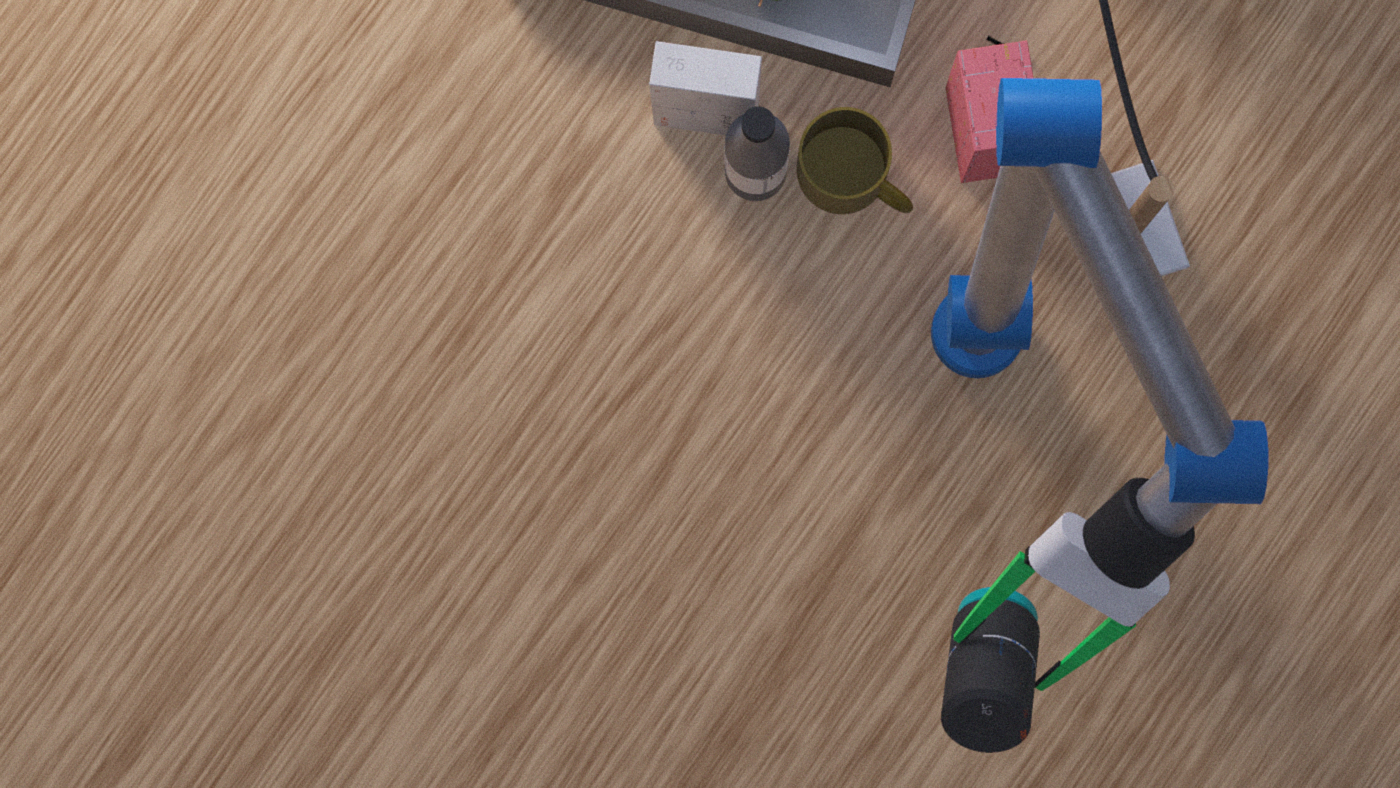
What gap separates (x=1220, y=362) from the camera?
2941 millimetres

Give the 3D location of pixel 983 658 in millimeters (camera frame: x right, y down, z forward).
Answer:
(240, 224, 2602)

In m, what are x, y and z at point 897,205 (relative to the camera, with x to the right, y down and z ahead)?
(0.188, -0.180, 2.929)

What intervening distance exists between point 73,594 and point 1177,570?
105.0 cm

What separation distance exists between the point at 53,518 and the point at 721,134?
29.05 inches

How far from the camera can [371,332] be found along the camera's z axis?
9.679 ft

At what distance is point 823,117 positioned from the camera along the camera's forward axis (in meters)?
2.893

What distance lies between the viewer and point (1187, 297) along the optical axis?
294.8 cm

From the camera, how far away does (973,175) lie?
292.8 centimetres

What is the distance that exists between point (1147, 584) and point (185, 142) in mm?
1053

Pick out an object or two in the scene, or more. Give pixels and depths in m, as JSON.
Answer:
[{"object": "jar", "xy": [992, 676], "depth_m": 2.585}, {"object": "bottle", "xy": [756, 154], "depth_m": 2.791}]

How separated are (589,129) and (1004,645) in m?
0.694

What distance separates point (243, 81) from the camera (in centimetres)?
297.9

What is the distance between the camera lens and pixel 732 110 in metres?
2.846

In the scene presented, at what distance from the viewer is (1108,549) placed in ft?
8.205
